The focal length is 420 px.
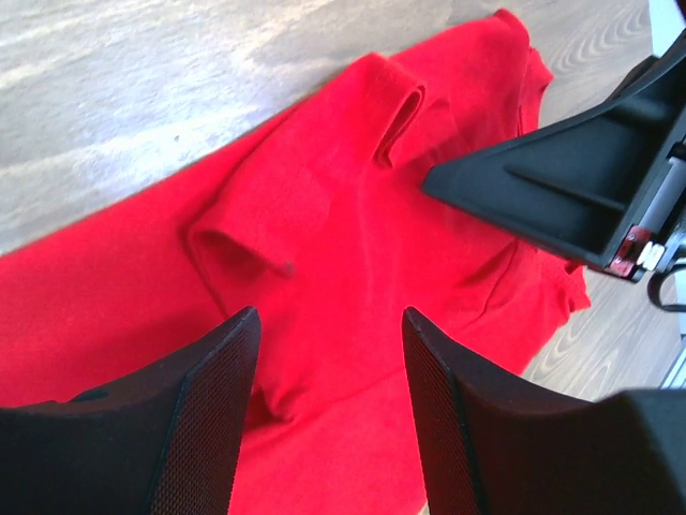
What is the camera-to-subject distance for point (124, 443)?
0.198ft

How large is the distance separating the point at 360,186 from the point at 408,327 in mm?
94

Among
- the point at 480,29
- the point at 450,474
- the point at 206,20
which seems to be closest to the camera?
the point at 450,474

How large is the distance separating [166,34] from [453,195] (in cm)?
13.3

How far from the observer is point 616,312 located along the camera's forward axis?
42.1 centimetres

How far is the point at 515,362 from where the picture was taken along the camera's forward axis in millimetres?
295

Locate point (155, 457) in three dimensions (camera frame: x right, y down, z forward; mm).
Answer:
(-32, 33, 70)

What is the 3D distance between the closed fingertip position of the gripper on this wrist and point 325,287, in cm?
5.0

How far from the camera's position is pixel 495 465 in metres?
0.06

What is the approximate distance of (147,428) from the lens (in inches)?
2.63

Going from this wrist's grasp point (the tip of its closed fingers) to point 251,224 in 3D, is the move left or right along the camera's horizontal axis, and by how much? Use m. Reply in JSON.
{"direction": "left", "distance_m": 0.029}

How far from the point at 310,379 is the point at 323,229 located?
0.228ft

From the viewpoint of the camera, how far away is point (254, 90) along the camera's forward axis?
0.18 metres

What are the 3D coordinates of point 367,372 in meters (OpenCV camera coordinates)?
(0.011, 0.056, 0.216)

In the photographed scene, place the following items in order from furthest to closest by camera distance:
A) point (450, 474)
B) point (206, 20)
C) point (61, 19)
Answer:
point (206, 20) → point (61, 19) → point (450, 474)

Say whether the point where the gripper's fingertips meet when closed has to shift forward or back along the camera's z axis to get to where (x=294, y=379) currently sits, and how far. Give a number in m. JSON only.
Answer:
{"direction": "forward", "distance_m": 0.039}

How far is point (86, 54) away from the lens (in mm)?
144

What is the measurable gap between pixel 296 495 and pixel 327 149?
0.16 m

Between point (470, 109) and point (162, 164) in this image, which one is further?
point (470, 109)

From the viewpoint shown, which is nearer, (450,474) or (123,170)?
(450,474)

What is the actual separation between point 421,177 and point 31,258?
182mm

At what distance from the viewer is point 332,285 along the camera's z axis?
20.1 cm

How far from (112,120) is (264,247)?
0.07 m

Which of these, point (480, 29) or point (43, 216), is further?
point (480, 29)

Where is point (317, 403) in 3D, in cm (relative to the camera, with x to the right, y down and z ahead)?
(-1.3, 6.6, 19.6)

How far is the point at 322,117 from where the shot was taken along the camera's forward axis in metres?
0.19

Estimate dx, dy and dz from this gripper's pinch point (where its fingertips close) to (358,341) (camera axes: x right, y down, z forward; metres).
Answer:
(0.013, 0.021, 0.061)
